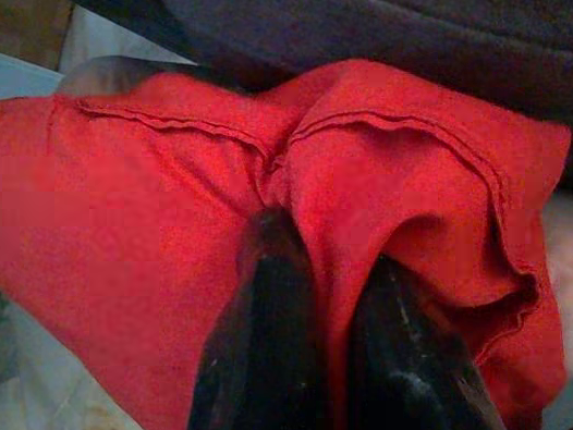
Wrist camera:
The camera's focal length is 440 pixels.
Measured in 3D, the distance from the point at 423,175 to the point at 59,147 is 11 cm.
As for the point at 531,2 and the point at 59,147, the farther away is the point at 59,147.
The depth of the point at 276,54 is 17 cm.
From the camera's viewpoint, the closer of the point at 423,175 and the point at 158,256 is the point at 423,175.
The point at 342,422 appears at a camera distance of 7 cm.
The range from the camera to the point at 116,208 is 12 cm.
